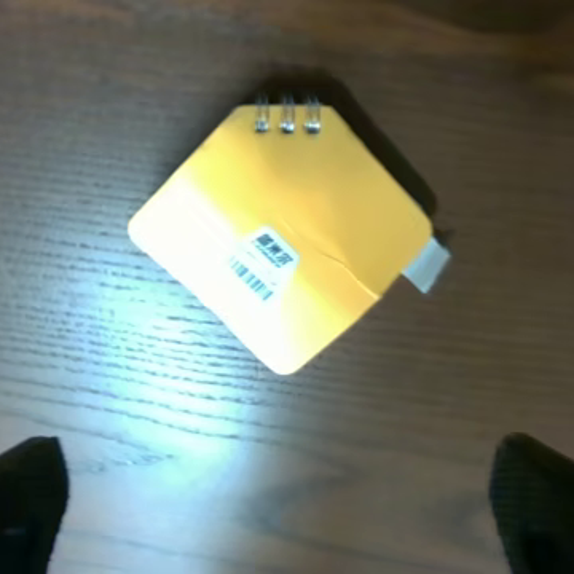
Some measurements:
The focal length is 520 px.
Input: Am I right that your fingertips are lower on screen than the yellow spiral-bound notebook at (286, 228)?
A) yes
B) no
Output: A
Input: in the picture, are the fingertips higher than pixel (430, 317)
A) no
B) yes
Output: A
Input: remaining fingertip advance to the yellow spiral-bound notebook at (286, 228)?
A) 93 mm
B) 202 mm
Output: A
